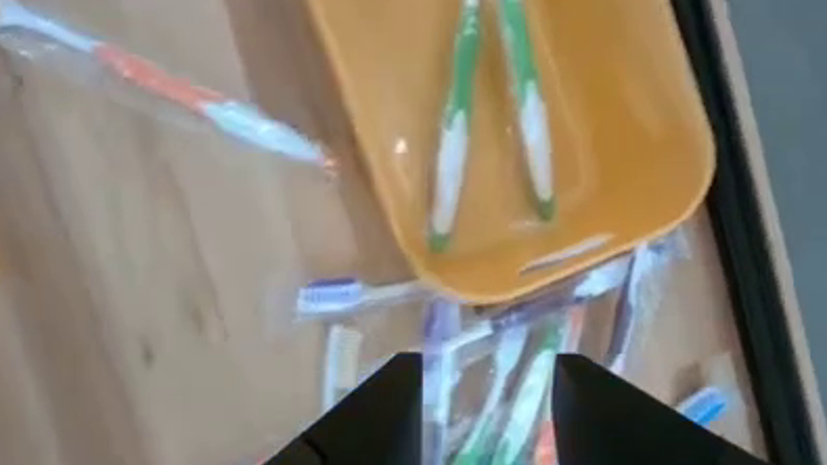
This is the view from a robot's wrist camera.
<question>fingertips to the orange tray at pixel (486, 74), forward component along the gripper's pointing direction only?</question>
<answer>26.8 cm.</answer>
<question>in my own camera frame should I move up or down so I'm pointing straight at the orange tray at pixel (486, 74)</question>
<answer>Up.</answer>
